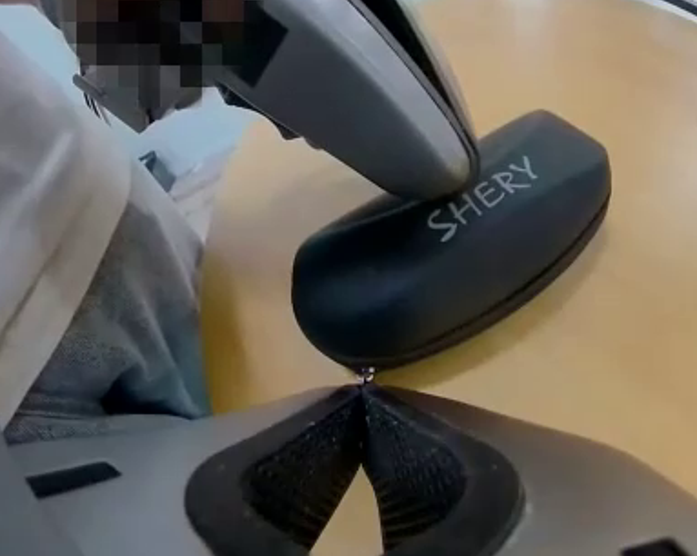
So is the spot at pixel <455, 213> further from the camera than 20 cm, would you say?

no

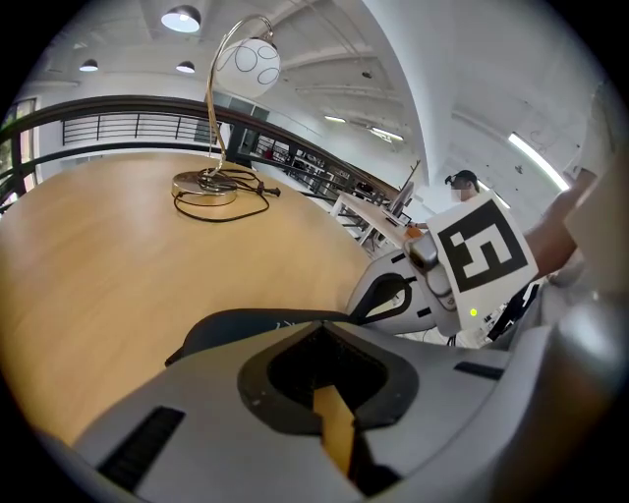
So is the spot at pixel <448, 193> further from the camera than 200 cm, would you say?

yes

